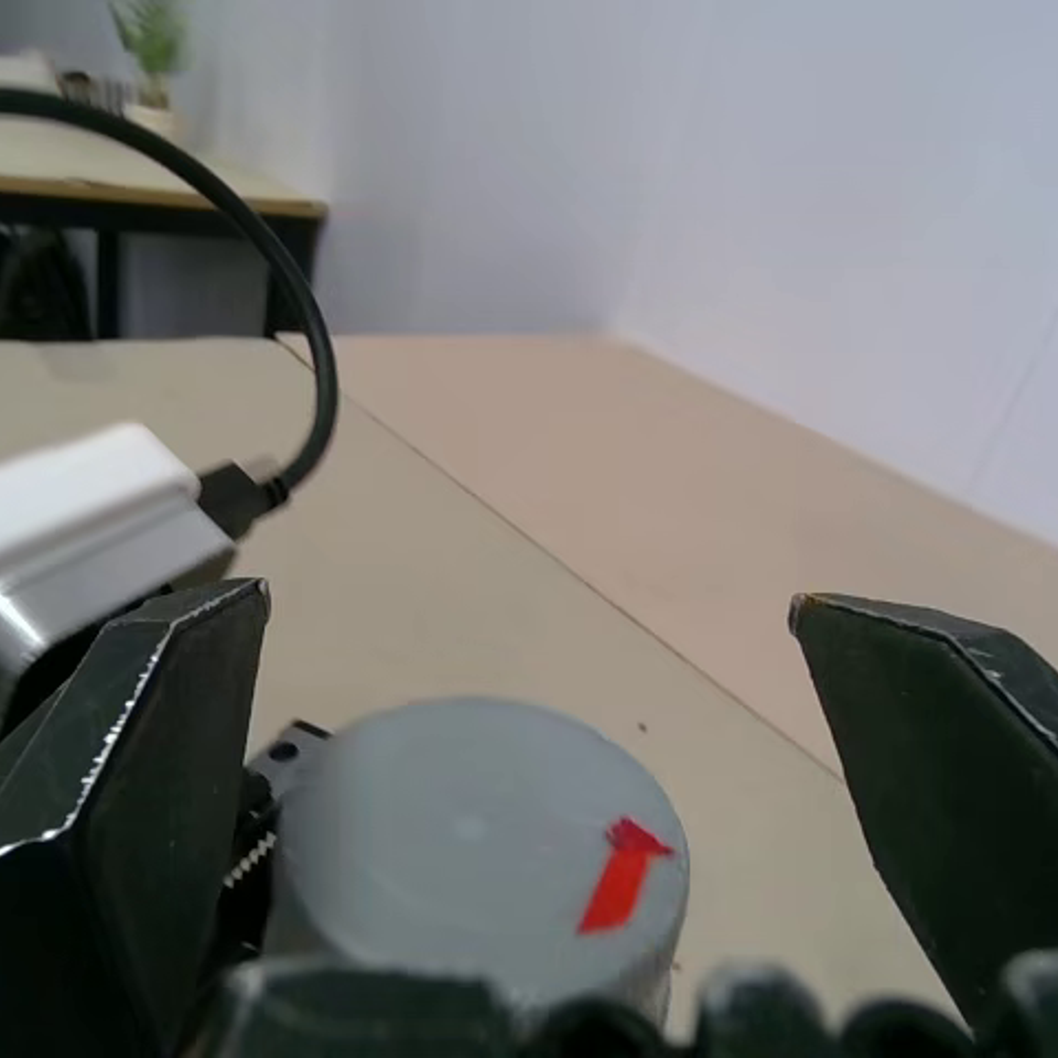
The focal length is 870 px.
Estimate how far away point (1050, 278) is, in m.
0.595
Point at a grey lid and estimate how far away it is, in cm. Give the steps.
Position in the image: (446, 847)
Edges: (284, 805), (686, 888)
Span in pixels = sqrt((686 - 284)^2 + (888 - 805)^2) = 410 px
Real span: about 4.6 cm
Depth = focal length * real span / span in pixels = 870 * 4.6 / 410 = 9.8 cm
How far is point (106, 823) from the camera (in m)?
0.060
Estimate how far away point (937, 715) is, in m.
0.076
